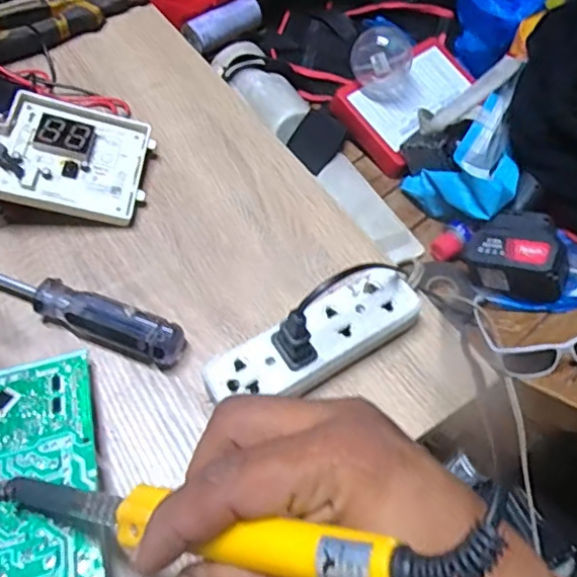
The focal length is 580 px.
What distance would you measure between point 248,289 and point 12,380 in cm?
15.8

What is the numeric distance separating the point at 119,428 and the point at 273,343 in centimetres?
10.7

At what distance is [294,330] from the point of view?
1.102 feet

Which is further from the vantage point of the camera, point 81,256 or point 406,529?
point 81,256

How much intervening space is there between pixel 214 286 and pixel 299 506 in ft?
0.739

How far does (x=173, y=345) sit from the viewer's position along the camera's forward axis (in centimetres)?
37.3

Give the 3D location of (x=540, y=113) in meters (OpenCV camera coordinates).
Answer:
(0.325, -0.226, 0.743)

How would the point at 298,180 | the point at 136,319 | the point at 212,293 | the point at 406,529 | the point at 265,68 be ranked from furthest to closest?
the point at 265,68 → the point at 298,180 → the point at 212,293 → the point at 136,319 → the point at 406,529

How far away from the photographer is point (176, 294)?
0.408 metres

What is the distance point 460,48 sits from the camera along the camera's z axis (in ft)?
3.244

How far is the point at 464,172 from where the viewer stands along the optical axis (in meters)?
0.758

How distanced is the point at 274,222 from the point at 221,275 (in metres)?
0.063

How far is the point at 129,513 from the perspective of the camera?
0.790 feet

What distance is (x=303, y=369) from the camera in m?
0.358

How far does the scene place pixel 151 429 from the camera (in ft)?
1.176

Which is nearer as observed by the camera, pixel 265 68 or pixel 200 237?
pixel 200 237

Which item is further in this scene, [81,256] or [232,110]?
[232,110]

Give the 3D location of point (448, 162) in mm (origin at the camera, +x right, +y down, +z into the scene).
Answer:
(222, -175, 800)

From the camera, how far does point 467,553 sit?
0.175m

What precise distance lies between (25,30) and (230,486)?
19.38 inches

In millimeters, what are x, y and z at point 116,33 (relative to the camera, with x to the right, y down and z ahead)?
(-172, -254, 559)

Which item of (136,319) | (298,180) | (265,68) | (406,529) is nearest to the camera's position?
(406,529)

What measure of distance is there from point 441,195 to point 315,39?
404mm
